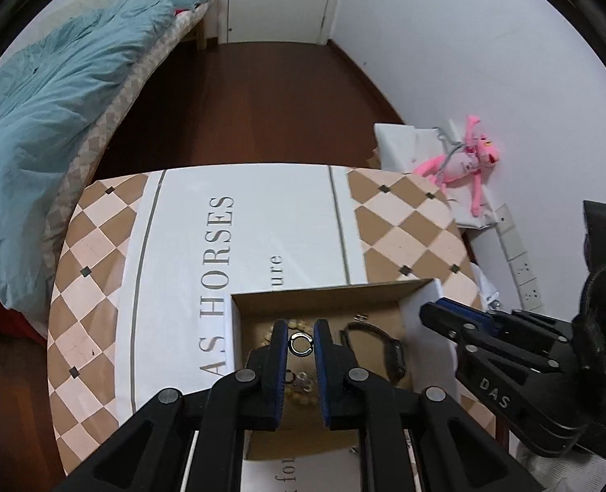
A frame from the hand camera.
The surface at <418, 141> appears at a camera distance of 805 mm.
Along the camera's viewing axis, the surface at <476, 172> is 673 mm out.
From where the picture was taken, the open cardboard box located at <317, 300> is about 209 mm away.
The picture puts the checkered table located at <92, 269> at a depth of 219 mm.
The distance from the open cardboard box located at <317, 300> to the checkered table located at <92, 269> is 262 mm.
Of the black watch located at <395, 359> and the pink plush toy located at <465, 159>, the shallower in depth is the black watch.
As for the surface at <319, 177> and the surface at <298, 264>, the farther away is the surface at <319, 177>.
